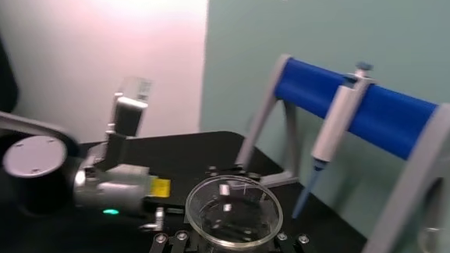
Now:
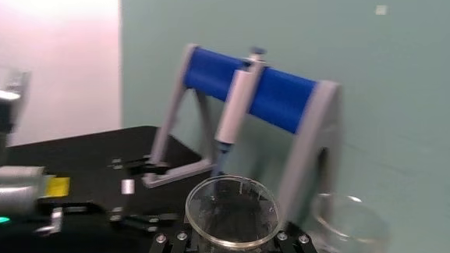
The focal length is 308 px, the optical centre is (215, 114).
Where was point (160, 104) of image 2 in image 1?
[241, 111]
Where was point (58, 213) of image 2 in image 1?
[161, 213]
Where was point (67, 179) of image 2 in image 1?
[168, 182]
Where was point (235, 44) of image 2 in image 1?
[329, 57]
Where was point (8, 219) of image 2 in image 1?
[117, 212]
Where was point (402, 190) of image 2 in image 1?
out of view
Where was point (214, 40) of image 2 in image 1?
[305, 51]
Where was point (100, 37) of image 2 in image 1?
[187, 43]
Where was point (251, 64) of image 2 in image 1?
[357, 80]
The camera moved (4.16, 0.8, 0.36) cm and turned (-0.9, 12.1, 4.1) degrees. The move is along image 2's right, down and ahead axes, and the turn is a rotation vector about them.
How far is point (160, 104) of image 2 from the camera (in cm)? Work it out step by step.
Same point in image 1: (241, 111)
Lens distortion: small
Without the rotation = (241, 111) rotated by (0.9, -12.1, -4.1) degrees = (175, 107)
Parallax in x = 175 - 160 = 15 px
Pixels from centre = 175 - 215 = -40 px
Depth = (focal length · move right - pixels from centre · move ahead) / parallax = (308 · 4.16 - (-40) · 0.36) / 15 = (1281.28 - (-14.4)) / 15 = 1295.68 / 15 = 86.4 cm
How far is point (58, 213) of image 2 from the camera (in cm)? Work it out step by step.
Same point in image 1: (161, 213)
Lens distortion: small
Without the rotation = (161, 213) rotated by (0.9, -12.1, -4.1) degrees = (99, 220)
Parallax in x = 99 - 58 = 41 px
Pixels from centre = 99 - 215 = -116 px
Depth = (focal length · move right - pixels from centre · move ahead) / parallax = (308 · 4.16 - (-116) · 0.36) / 41 = (1281.28 - (-41.76)) / 41 = 1323.04 / 41 = 32.3 cm
